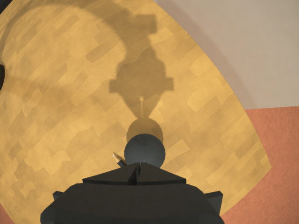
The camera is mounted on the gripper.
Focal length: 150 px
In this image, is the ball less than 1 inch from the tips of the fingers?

no

